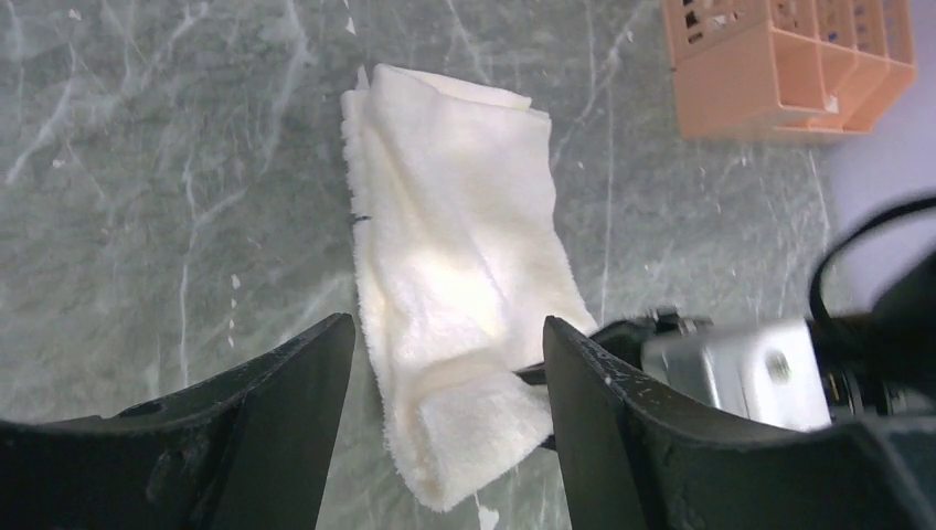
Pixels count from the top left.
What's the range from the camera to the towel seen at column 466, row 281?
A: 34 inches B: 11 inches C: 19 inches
B: 11 inches
